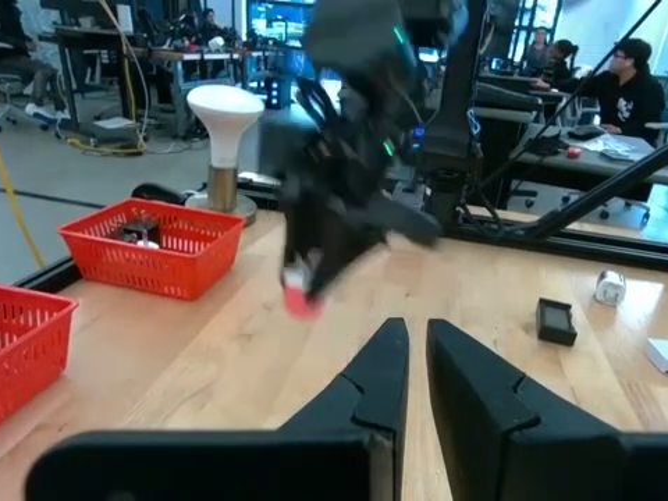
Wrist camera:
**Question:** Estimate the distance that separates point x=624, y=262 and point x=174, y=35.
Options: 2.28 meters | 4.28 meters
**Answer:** 4.28 meters

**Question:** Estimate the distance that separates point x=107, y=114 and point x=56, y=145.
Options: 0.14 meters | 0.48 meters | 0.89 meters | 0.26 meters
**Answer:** 0.48 meters

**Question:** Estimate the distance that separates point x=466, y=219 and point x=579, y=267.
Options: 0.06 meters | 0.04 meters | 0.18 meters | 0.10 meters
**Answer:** 0.18 meters

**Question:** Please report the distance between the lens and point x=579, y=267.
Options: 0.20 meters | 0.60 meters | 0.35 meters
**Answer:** 0.60 meters

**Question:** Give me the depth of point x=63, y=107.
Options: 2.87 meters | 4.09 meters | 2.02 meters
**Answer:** 4.09 meters

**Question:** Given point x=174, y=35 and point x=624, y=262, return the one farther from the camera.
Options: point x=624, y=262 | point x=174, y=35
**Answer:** point x=174, y=35

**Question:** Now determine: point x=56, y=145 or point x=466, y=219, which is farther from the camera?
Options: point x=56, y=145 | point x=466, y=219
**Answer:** point x=56, y=145

